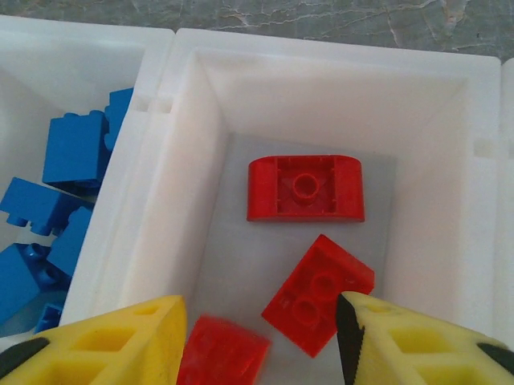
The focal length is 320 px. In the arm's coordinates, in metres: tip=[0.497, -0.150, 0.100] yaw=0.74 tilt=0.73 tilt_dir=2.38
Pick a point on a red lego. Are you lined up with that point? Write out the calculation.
Red lego: at (223, 353)
Where the gripper would land if it went straight down: (263, 302)
Offset right in the image ≈ -0.016 m
Offset up in the image ≈ -0.021 m
Image right, in the arm's axes = (cos(yaw), sin(yaw)) = (cos(0.74), sin(0.74)) = (0.738, 0.674)
Image up, in the arm's axes = (-sin(yaw), cos(yaw)) = (-0.674, 0.738)
Move = offset right · image right + offset up · image up = -0.016 · (0.738, 0.674) + (-0.021) · (-0.674, 0.738) = (0.002, -0.026) m
Goal = tip + move = (0.497, -0.150) + (0.002, -0.026) = (0.499, -0.176) m
Length of the move = √(0.002² + (-0.026)²) = 0.026 m
Lined up (within 0.02 m)? 0.026 ≥ 0.02, so no
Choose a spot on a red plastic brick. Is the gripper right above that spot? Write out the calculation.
Red plastic brick: at (300, 310)
Where the gripper would land if it went straight down: (263, 302)
Offset right in the image ≈ 0.016 m
Offset up in the image ≈ -0.004 m
Image right, in the arm's axes = (cos(yaw), sin(yaw)) = (cos(0.74), sin(0.74)) = (0.738, 0.674)
Image up, in the arm's axes = (-sin(yaw), cos(yaw)) = (-0.674, 0.738)
Move = offset right · image right + offset up · image up = 0.016 · (0.738, 0.674) + (-0.004) · (-0.674, 0.738) = (0.015, 0.008) m
Goal = tip + move = (0.497, -0.150) + (0.015, 0.008) = (0.512, -0.142) m
Length of the move = √(0.015² + 0.008²) = 0.017 m
Lined up (within 0.02 m)? 0.017 < 0.02, so yes
